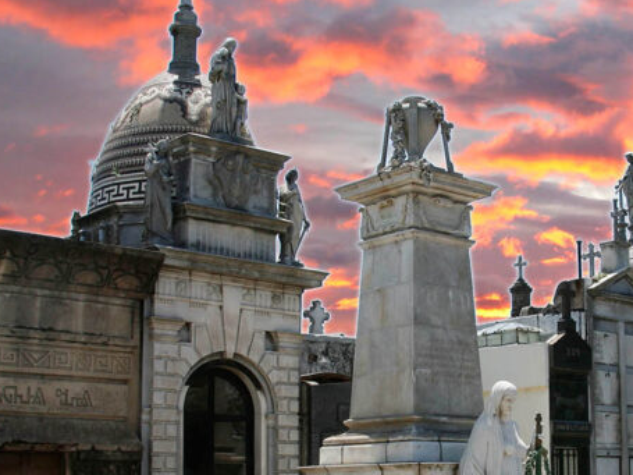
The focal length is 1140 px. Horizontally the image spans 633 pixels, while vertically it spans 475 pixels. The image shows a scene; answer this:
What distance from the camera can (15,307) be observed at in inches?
569

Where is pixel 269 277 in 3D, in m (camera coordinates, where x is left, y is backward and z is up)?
(0.66, -16.62, -0.59)

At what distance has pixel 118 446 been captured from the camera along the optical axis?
1466 centimetres

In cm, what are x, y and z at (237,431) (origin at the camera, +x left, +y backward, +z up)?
(111, -1623, -274)

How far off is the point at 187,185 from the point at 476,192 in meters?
6.07

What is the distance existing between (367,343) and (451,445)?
1.45 m

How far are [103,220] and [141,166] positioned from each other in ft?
12.8

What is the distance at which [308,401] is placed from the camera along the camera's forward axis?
55.6ft

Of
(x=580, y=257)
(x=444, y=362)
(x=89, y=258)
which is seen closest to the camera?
(x=444, y=362)

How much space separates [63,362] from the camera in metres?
14.7

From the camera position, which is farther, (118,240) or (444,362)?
(118,240)

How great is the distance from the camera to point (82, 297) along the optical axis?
49.3ft

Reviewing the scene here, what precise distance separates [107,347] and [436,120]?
583 centimetres

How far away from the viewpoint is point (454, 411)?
11088 mm

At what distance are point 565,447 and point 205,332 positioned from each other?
6.41 meters

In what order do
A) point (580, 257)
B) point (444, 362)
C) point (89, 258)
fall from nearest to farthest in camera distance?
1. point (444, 362)
2. point (89, 258)
3. point (580, 257)

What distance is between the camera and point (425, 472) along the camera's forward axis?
1041cm

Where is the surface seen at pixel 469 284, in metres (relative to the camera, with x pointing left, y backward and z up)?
(-1.56, -11.54, -0.48)

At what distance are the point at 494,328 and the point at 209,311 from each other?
7327 mm

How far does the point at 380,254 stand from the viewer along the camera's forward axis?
11537mm

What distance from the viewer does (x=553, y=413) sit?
709 inches

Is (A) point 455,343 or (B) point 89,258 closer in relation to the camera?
(A) point 455,343
